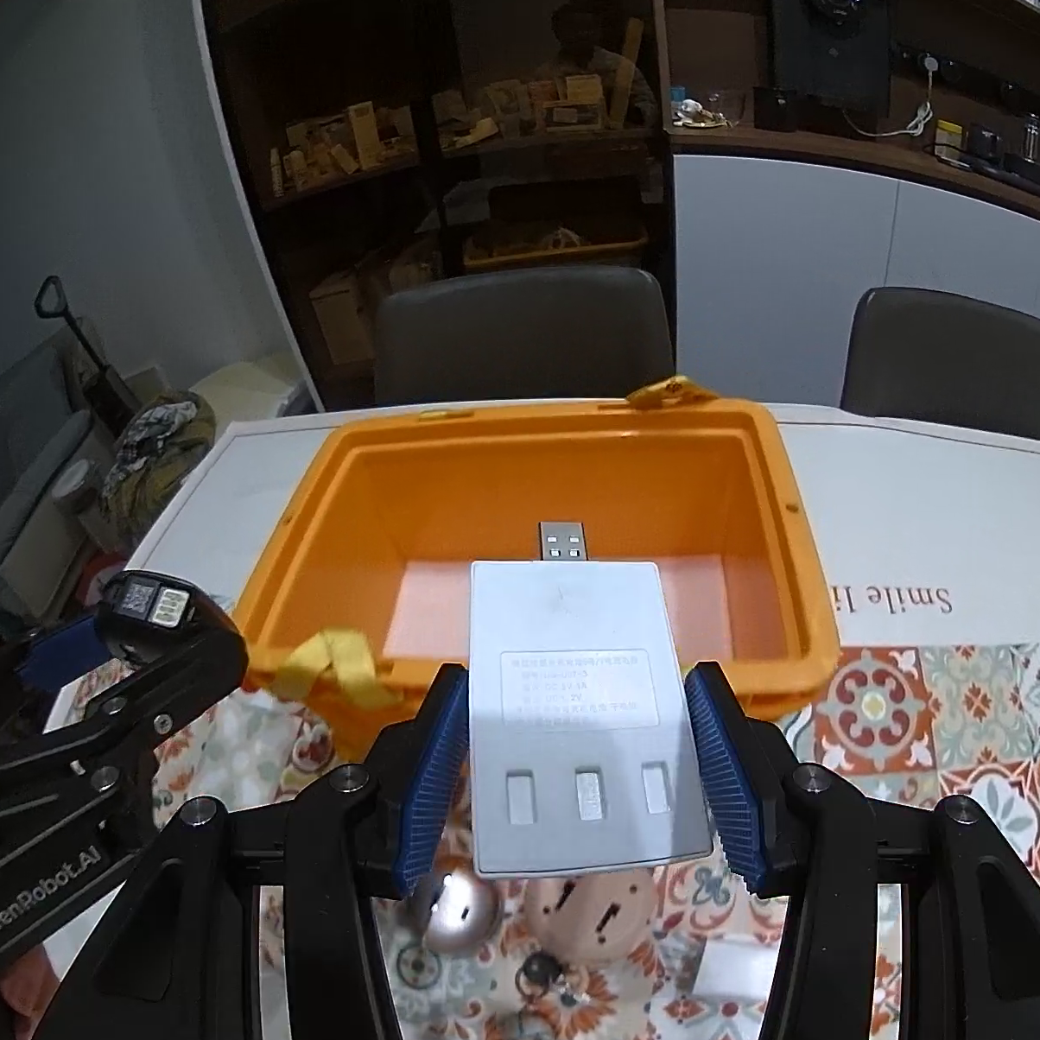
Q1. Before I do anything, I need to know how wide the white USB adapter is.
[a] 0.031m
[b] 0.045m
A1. b

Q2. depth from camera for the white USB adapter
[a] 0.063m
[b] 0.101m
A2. b

